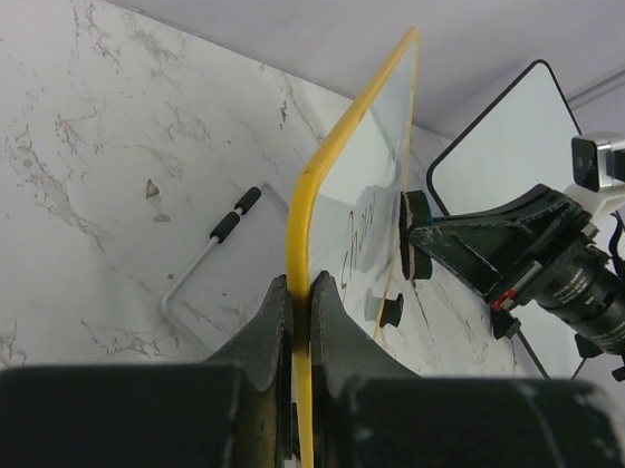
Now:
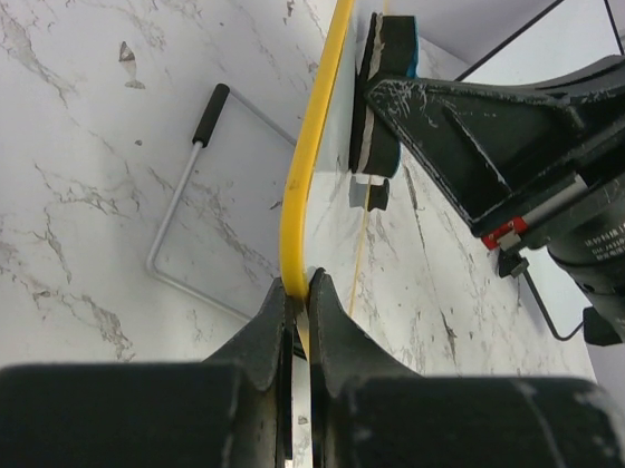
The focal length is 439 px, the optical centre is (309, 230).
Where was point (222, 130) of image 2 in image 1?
[241, 247]
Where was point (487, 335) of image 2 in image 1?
hidden
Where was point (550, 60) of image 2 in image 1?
[515, 134]
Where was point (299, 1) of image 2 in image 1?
[291, 105]
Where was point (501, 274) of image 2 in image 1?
[497, 336]
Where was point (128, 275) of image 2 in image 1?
hidden
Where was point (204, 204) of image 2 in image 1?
[234, 326]
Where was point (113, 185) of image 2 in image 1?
[152, 325]
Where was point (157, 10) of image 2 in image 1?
[173, 140]
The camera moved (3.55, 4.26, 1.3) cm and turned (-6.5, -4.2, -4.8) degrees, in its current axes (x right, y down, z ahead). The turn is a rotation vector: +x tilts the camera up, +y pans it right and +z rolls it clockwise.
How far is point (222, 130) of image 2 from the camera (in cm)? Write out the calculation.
In image 1: (241, 247)
Lens distortion: small
Without the rotation = (241, 247) rotated by (6.5, 4.2, 4.8) degrees = (274, 193)
Parallax in y = 193 - 130 = 63 px
Pixels from centre = 193 - 230 = -37 px
Depth = (focal length × move down - pixels from centre × move ahead) / parallax = (439 × 4.26 - (-37) × 1.3) / 63 = (1870.14 - (-48.1)) / 63 = 1918.24 / 63 = 30.4 cm
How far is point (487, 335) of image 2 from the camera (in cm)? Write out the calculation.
In image 1: hidden, so can't triangulate
Estimated depth ≈ 51.9 cm
